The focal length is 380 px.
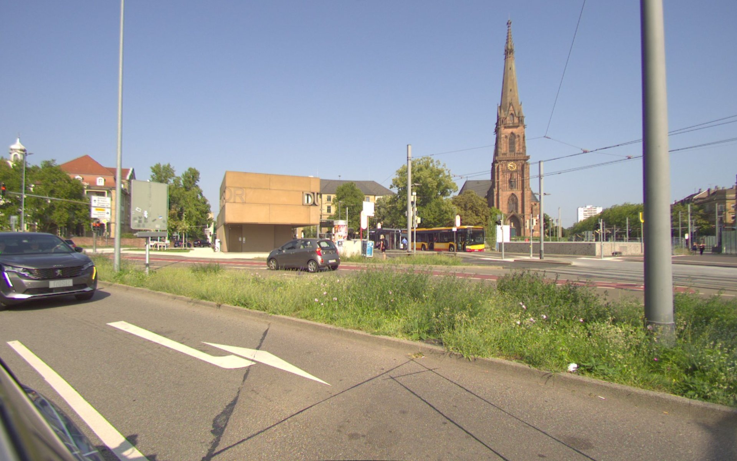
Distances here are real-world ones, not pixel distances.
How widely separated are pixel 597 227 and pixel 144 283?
36041mm

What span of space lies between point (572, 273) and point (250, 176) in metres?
28.7

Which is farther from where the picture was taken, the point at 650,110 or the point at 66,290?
the point at 66,290

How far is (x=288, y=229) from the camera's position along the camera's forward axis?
41806 millimetres

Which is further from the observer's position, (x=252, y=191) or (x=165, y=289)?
(x=252, y=191)

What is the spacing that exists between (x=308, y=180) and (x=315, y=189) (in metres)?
1.18

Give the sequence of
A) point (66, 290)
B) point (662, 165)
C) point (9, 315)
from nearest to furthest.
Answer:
1. point (662, 165)
2. point (9, 315)
3. point (66, 290)

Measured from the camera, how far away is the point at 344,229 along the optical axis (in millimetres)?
30027

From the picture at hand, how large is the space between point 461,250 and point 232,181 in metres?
24.8

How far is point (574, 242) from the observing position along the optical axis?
40374mm

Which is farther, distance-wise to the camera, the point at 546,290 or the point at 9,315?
the point at 9,315

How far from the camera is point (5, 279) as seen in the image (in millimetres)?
7891

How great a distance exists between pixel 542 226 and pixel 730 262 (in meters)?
13.3

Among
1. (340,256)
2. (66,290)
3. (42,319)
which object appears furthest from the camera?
(340,256)

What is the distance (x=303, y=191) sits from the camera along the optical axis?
38.5 metres

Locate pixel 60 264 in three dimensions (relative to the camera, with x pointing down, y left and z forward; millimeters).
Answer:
(772, 6807, 8627)

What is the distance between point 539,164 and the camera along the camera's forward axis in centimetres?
2852

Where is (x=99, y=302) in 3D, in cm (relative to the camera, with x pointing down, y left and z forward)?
(163, 602, 874)

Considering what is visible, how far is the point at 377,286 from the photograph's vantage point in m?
7.72

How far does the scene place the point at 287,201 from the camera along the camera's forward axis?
124 feet

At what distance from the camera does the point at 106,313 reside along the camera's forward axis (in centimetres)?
740

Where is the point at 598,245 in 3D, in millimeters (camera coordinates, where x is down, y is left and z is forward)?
(1576, -23276, 37776)

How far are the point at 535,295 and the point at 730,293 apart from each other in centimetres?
240
